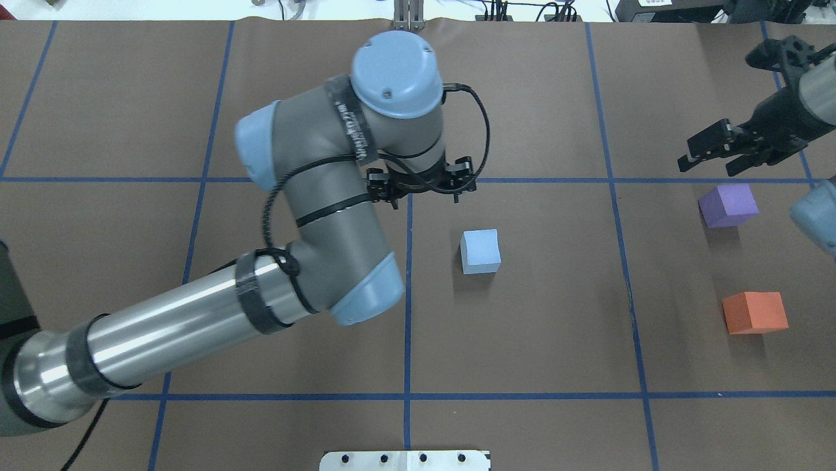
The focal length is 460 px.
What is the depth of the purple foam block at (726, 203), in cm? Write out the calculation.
Actual size ≈ 7.0 cm
Edges: (720, 185), (733, 221)
Apparent size = sqrt((733 - 720)^2 + (221 - 185)^2) = 38 px
Depth = focal length * actual size / apparent size = 460 * 7.0 / 38 = 84.7 cm
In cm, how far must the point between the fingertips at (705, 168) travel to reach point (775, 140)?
12.7
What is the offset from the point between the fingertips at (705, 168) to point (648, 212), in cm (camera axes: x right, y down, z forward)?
0.7, 5.7, 18.8
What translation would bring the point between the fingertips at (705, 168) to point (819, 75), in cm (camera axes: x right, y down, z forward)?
1.5, -7.7, -18.3
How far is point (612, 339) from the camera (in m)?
0.79
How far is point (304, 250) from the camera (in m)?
0.42
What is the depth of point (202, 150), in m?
0.91
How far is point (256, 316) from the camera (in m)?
0.42
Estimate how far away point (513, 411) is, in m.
0.75
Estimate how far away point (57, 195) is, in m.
0.87
